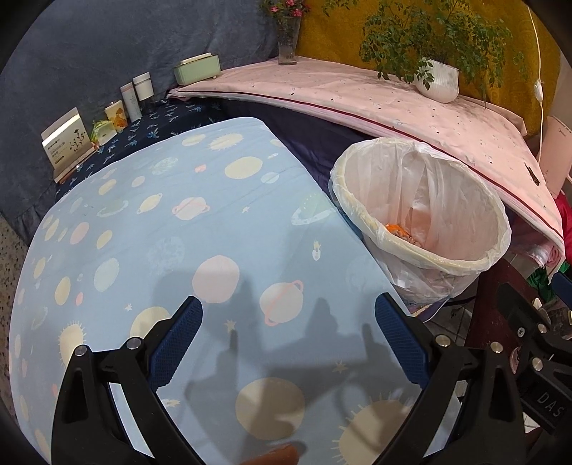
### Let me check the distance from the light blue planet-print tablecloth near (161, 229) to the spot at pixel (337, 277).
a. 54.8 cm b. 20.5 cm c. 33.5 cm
b. 20.5 cm

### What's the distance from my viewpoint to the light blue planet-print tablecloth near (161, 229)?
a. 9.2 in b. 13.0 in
a. 9.2 in

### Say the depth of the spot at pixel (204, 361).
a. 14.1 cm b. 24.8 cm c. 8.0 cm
a. 14.1 cm

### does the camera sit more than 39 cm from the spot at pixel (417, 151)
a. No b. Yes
a. No

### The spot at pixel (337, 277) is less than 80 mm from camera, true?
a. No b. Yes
a. No

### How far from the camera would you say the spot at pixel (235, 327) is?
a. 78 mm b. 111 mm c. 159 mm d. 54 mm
c. 159 mm

